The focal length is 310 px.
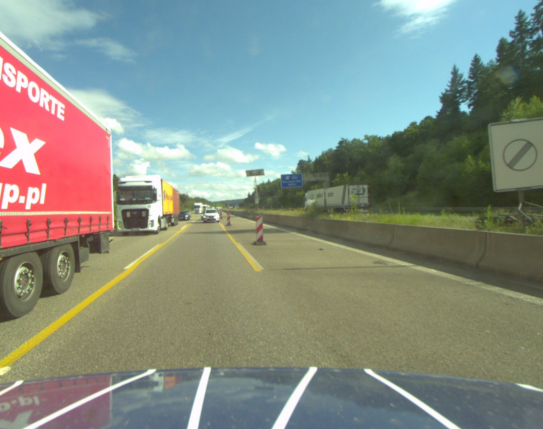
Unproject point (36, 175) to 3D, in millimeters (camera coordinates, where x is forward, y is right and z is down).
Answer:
(4352, -3749, -625)

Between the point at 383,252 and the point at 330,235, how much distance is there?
17.0ft

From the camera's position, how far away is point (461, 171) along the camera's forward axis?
36815mm

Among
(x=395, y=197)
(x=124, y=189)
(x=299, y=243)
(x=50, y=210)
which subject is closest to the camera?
(x=50, y=210)

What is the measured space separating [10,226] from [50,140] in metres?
1.85

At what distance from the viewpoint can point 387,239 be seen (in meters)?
12.0

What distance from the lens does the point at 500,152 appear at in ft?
27.7

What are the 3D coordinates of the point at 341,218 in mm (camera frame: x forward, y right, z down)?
(16668, 3276, 212)

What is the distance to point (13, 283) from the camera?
12.7 feet

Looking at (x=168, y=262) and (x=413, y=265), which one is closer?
(x=413, y=265)

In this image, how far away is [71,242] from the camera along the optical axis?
5515 millimetres

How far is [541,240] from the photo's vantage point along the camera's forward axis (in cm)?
794

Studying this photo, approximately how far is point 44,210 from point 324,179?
72.7 m

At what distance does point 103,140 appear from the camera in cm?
757

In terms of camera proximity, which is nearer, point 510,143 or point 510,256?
point 510,256

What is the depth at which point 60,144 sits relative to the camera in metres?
5.18

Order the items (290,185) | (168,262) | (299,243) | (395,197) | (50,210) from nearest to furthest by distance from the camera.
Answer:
(50,210) < (168,262) < (299,243) < (395,197) < (290,185)

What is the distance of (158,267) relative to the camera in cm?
873

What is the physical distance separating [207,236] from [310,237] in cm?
589

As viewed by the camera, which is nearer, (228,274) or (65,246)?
(65,246)

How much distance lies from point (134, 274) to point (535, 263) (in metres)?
8.52

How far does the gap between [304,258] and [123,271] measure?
550cm

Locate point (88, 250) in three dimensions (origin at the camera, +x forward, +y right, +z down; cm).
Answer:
(725, -468, 94)
